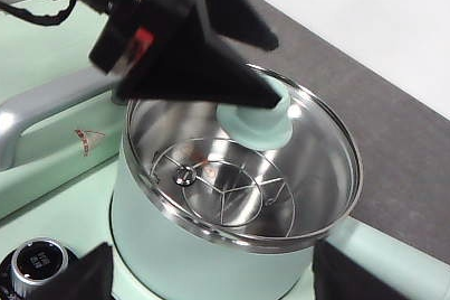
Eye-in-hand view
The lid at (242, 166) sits 0.254 m from the gripper's fingertips.
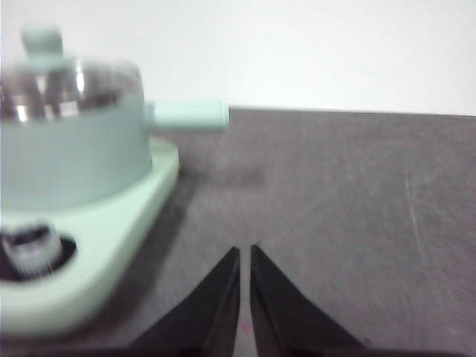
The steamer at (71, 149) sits 0.204 m from the gripper's fingertips.
